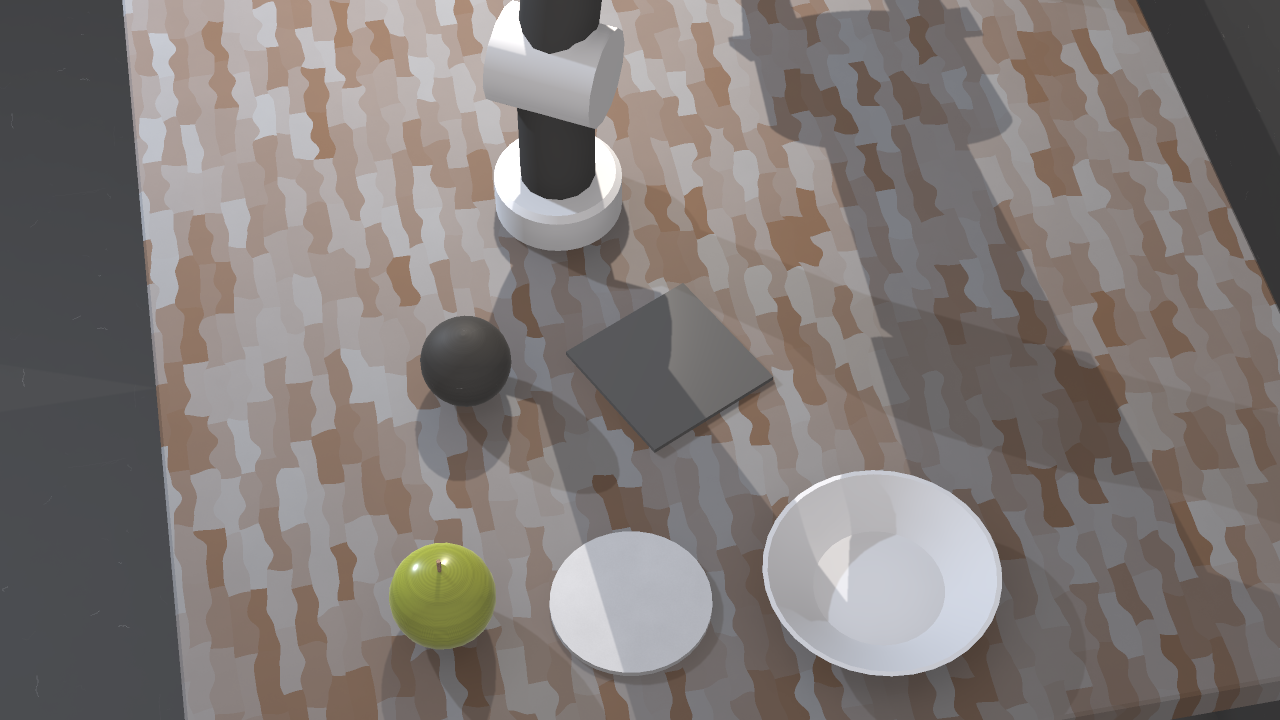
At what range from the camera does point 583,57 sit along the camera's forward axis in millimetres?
1381

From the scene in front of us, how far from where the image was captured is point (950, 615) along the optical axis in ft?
4.367

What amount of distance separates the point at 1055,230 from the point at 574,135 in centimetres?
33.4

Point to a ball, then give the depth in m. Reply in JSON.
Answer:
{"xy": [465, 361], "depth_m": 1.385}

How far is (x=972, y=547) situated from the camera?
1.347m

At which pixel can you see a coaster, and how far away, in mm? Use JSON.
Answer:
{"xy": [630, 603], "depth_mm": 1339}

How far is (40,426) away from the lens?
7.462 ft

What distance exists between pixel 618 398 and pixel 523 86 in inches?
8.03

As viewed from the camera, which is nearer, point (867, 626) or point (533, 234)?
point (867, 626)

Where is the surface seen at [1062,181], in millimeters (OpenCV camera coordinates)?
(288, -122, 1542)

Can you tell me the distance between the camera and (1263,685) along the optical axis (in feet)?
4.325

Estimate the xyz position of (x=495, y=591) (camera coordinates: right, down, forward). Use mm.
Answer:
(-84, 134, 1311)

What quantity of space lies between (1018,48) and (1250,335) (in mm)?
285

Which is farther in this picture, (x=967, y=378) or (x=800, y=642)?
(x=967, y=378)

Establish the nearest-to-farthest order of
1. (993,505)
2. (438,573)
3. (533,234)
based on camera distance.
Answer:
(438,573) < (993,505) < (533,234)

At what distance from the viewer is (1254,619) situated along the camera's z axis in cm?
134.0

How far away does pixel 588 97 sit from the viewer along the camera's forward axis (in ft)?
4.537

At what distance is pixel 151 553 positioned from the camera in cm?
218.7

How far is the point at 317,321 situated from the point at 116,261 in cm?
100.0
